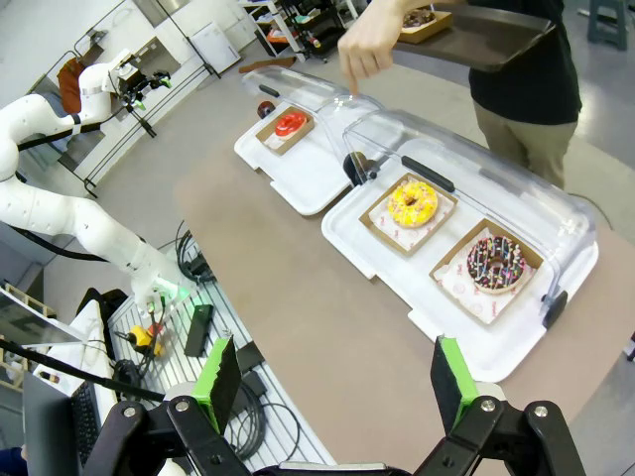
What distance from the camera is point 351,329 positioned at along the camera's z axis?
1.987 ft

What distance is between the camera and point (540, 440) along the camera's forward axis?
0.238 ft

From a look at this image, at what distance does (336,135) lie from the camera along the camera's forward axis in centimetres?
69.1

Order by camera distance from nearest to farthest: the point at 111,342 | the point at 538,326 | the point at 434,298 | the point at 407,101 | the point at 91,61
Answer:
1. the point at 538,326
2. the point at 434,298
3. the point at 111,342
4. the point at 407,101
5. the point at 91,61

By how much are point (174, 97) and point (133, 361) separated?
141.86 inches

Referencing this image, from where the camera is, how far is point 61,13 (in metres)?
2.341

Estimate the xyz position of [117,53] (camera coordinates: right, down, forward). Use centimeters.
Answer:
(-207.7, -200.1, 293.7)

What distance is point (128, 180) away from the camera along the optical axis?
3310mm

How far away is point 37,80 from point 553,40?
13.530 ft

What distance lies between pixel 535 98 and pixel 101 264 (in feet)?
10.794

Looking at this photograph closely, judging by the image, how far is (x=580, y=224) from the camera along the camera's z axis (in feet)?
1.203

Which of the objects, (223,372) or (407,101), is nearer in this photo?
(223,372)

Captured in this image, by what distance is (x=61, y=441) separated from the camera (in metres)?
0.778

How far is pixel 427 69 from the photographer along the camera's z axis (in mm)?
2260

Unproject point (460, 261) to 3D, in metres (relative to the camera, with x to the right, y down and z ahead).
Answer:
(0.233, 0.025, 0.558)

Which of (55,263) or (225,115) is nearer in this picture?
(225,115)

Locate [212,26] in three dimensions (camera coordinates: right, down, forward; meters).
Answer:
(-1.131, -2.362, 3.248)

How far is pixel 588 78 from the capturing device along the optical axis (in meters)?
1.623

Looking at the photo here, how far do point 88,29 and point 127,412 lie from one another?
13.317 feet

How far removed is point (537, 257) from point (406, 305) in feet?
0.757

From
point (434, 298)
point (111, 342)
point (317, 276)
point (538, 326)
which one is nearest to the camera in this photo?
point (538, 326)

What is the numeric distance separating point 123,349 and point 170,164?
2.368m

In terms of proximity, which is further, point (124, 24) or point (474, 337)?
point (124, 24)
